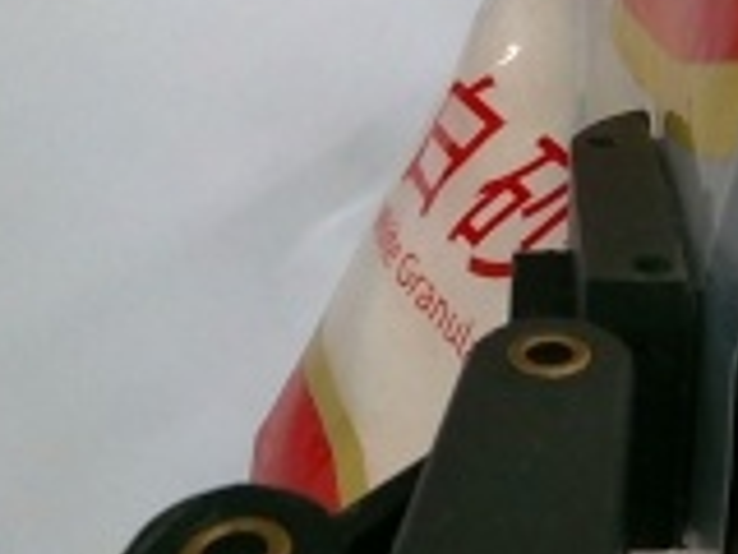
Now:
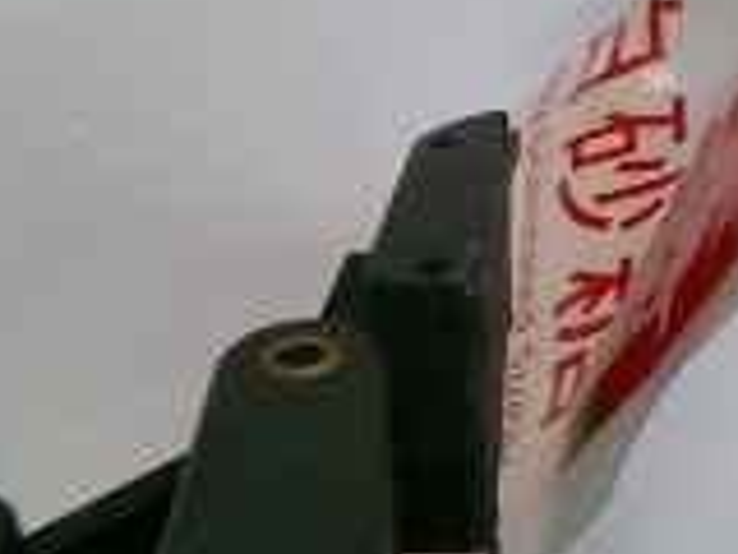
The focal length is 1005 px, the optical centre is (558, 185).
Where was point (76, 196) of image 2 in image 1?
out of view
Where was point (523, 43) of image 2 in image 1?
[199, 234]
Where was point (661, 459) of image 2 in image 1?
out of view
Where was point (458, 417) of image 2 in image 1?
on the gripper
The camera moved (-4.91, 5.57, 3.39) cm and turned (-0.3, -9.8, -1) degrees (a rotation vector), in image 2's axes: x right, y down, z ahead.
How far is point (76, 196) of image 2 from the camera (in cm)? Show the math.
Match in image 1: out of view, so can't triangulate
Estimated depth ~ 21.5 cm
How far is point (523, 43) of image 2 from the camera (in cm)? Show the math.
Match in image 1: (199, 234)
Lens distortion: small
Without the rotation = (199, 234) rotated by (0.3, 9.8, 1) degrees = (383, 222)
Parallax in y = 222 - 43 = 179 px
Pixels from centre = 222 - 185 = 37 px
Depth = (focal length * move down - pixels from centre * move ahead) / parallax = (1005 * 5.57 - 37 * 3.39) / 179 = (5597.85 - 125.43) / 179 = 5472.42 / 179 = 30.6 cm
